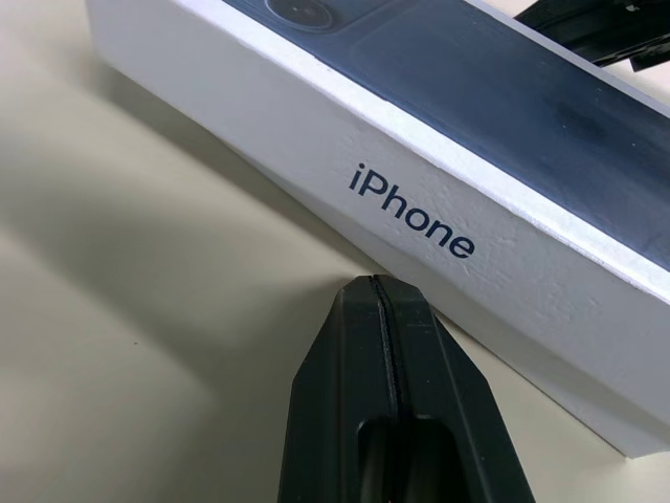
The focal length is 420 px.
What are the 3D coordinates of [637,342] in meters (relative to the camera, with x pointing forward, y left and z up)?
(0.075, -0.056, -0.016)

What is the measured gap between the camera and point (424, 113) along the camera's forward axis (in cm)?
8.4

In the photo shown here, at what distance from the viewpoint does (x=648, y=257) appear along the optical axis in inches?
2.96

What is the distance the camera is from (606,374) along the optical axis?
0.084m

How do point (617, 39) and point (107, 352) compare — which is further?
point (617, 39)

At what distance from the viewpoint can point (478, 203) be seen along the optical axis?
7.5 centimetres

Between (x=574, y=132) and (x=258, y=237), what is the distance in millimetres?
84

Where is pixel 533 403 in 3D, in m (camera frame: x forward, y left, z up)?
(0.100, -0.048, -0.037)

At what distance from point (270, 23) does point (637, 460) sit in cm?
13.4

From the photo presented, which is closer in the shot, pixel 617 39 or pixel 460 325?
pixel 460 325

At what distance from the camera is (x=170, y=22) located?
8.7 centimetres

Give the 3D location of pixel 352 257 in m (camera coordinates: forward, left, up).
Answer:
(0.110, -0.004, -0.001)

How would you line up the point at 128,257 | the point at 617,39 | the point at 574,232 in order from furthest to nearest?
the point at 617,39 → the point at 128,257 → the point at 574,232

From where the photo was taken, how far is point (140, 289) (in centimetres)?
9.2

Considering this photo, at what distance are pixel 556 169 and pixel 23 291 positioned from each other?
0.376ft

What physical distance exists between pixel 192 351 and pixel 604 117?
0.408ft

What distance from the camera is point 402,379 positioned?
62mm

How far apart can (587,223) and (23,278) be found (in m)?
0.115

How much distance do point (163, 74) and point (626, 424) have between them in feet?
0.446

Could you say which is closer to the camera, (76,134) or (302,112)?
(302,112)

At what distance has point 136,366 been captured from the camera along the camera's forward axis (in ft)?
0.274

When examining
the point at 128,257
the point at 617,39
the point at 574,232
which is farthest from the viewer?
the point at 617,39

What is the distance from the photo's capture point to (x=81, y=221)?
0.314ft
